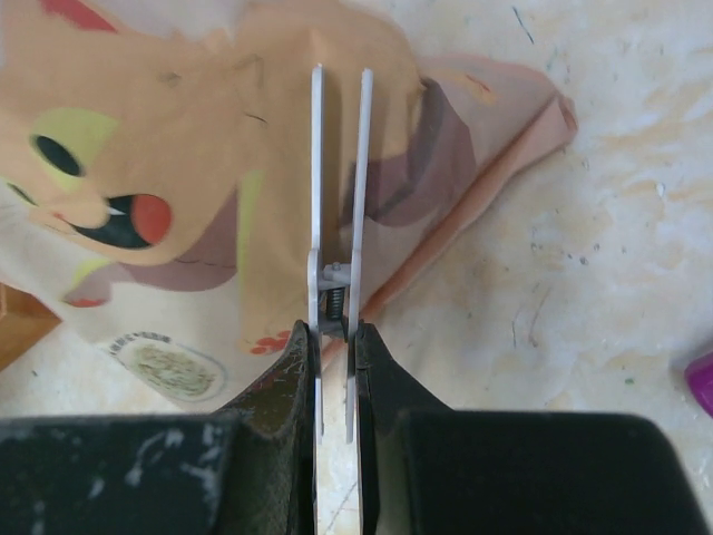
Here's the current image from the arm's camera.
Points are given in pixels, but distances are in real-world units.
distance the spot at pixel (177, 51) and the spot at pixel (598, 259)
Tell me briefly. roughly 17.2 centimetres
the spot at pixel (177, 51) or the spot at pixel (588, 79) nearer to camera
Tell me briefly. The spot at pixel (177, 51) is closest.
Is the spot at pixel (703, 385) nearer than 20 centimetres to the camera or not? Yes.
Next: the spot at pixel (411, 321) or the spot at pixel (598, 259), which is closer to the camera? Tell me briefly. It looks like the spot at pixel (598, 259) is nearer.
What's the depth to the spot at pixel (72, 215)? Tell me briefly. Looks like 13.0 centimetres.
